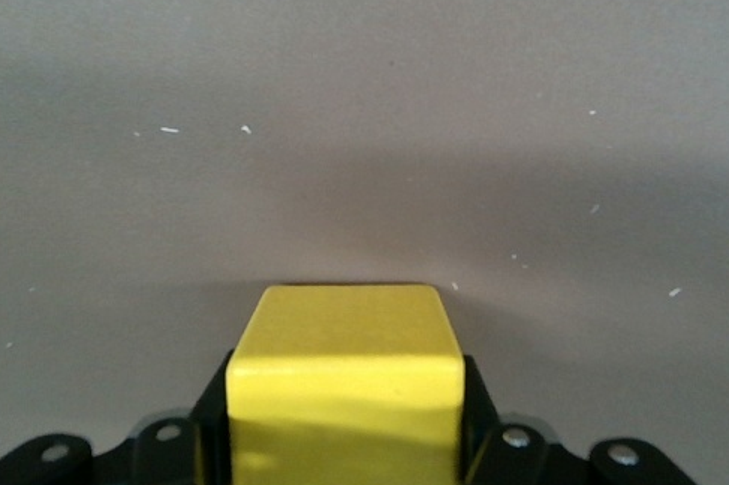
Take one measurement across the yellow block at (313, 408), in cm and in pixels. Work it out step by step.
Real size ~ 5.0 cm
Edges: (229, 408), (460, 408)
Apparent size = 460 - 229 = 231 px
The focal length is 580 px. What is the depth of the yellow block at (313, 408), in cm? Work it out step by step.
Depth = focal length * real size / apparent size = 580 * 5.0 / 231 = 12.6 cm
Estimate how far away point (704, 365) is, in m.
0.17
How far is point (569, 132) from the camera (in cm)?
15.8
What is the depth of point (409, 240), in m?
0.17
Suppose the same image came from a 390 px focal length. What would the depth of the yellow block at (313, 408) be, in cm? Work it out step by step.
Depth = focal length * real size / apparent size = 390 * 5.0 / 231 = 8.4 cm
